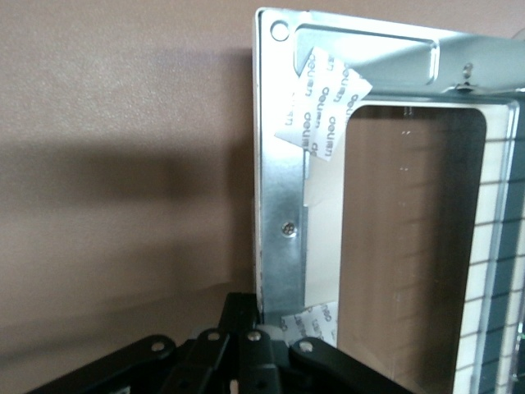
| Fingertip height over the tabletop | 0.017 m |
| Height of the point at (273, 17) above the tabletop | 0.038 m |
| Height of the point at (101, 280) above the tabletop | 0.000 m |
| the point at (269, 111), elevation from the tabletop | 0.039 m |
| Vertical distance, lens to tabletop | 0.154 m |
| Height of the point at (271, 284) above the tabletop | 0.041 m |
